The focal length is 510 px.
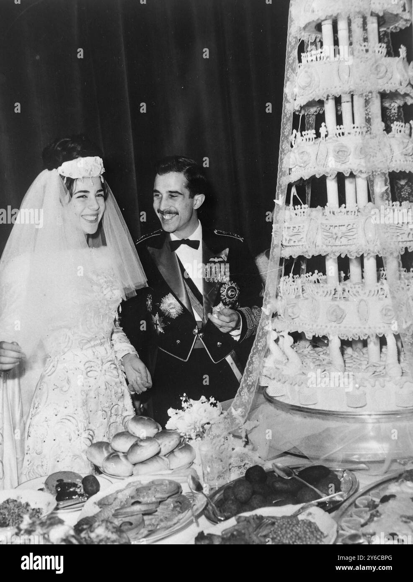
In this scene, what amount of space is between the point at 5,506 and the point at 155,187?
165cm

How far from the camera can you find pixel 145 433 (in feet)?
7.86

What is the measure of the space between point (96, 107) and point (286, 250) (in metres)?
1.24

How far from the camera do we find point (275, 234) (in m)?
2.33

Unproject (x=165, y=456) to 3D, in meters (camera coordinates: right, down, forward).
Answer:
(-0.19, 0.75, 2.29)

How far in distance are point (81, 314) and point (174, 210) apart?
0.72m

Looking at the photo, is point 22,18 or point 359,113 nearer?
point 359,113

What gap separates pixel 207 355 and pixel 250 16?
1.76 metres

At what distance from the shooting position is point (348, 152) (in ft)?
6.83

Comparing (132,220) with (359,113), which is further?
(132,220)

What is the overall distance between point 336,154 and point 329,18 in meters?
0.61

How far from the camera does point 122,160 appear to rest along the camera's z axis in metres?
2.66

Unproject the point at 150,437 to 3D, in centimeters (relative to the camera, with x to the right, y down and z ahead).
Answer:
(-26, 67, 233)

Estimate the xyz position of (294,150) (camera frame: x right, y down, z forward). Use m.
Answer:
(0.38, -0.60, 2.20)

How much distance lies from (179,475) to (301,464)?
0.54 metres

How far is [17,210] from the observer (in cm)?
262

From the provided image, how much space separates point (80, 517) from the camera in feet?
6.60

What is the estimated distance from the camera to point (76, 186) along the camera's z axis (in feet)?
8.32

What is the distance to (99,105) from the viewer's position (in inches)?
103

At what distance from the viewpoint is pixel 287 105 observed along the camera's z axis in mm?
2305

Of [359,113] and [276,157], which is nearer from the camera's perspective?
[359,113]
